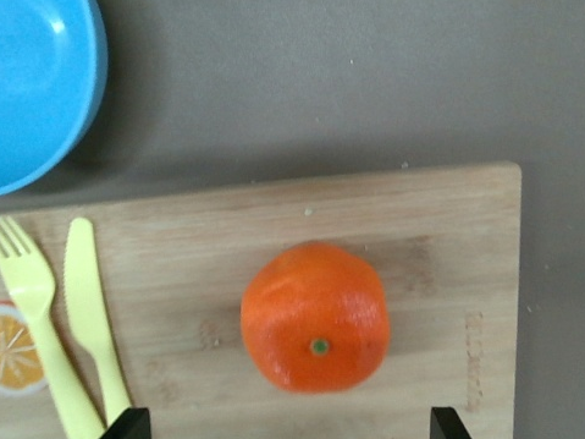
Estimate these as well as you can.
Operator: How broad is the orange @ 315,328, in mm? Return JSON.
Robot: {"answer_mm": 69}
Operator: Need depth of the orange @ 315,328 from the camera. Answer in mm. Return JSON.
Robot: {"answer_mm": 210}
